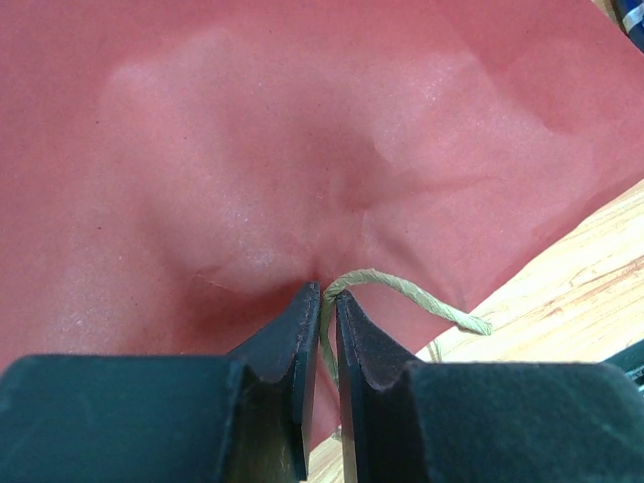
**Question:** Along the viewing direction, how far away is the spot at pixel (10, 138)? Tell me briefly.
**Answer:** 0.146m or so.

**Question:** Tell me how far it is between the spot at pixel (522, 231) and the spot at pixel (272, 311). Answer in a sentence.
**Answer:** The distance is about 0.105m.

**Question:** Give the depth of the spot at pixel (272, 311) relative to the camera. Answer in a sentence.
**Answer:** The camera is 0.146m from the spot at pixel (272, 311).

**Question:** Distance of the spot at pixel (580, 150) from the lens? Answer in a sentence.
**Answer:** The depth is 0.162m.

